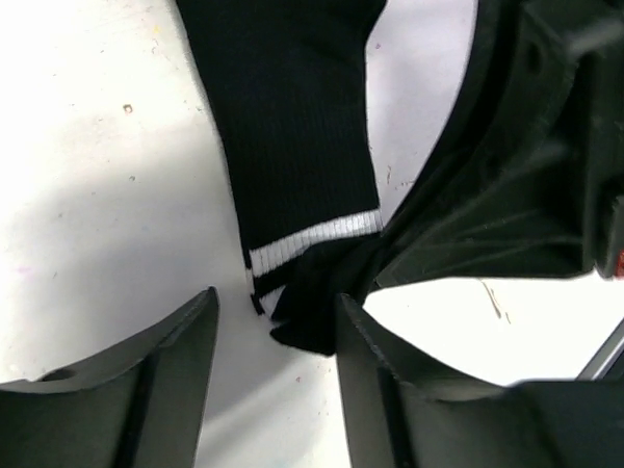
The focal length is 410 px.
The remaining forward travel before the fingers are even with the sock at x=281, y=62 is 7.9 cm.
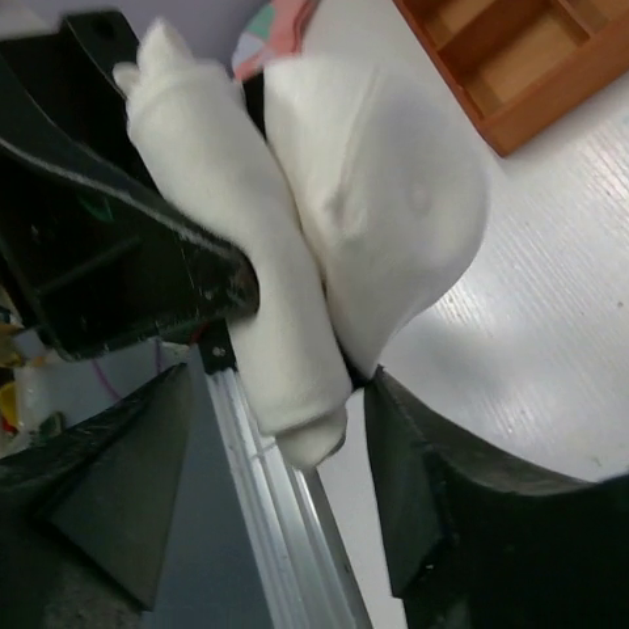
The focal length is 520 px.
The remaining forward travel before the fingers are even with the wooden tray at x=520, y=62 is 33.2 cm.
